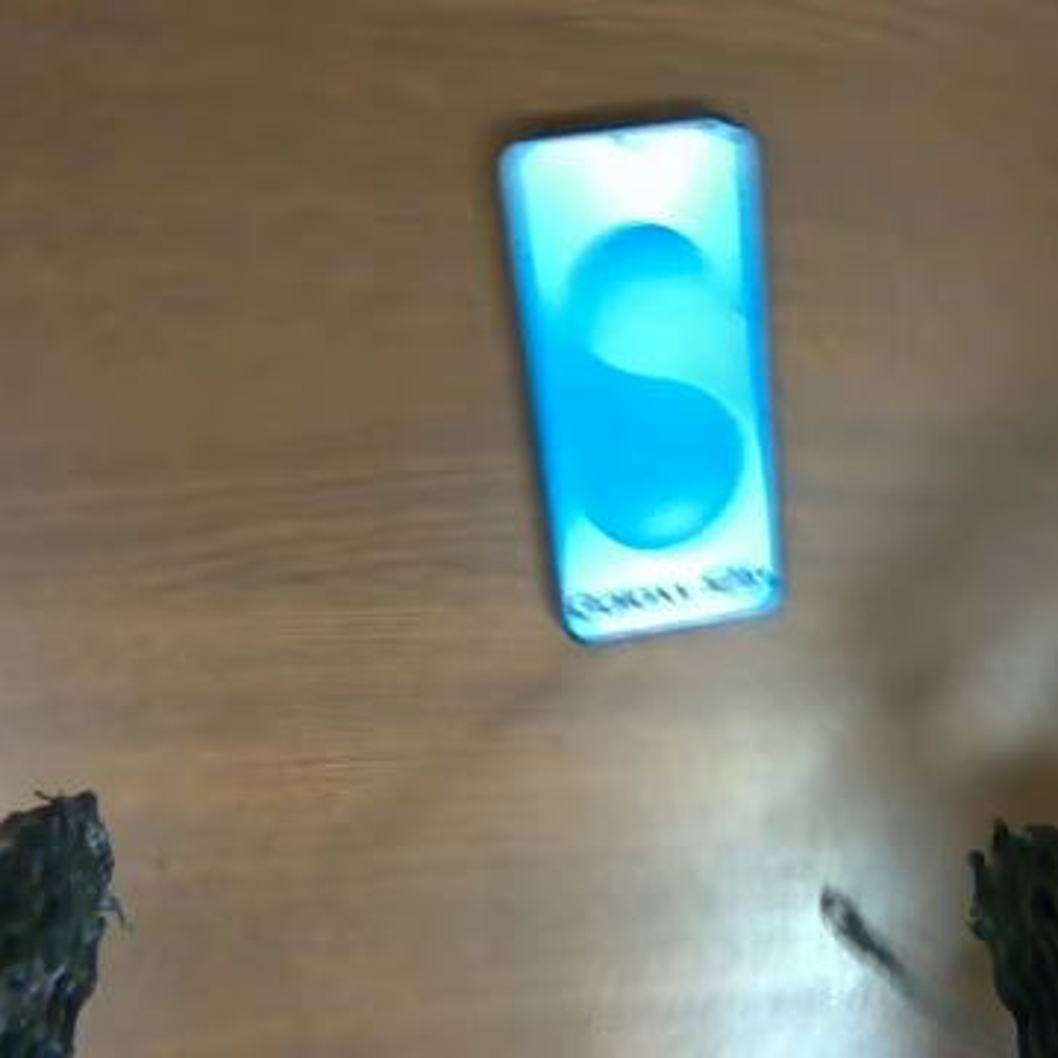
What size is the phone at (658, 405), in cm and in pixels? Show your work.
Real size ≈ 16.0 cm
Endpoints: (624, 128), (686, 624)
Size in the image = √((686 - 624)² + (624 - 128)²) = 500 px
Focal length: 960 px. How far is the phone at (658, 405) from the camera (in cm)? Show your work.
Depth = focal length × real size / size in the image = 960 × 16.0 / 500 = 30.7 cm
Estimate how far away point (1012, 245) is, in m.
0.321
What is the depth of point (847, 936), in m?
0.373
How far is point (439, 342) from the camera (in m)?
0.294
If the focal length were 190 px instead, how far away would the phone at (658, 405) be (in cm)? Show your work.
Depth = focal length × real size / size in the image = 190 × 16.0 / 500 = 6.1 cm
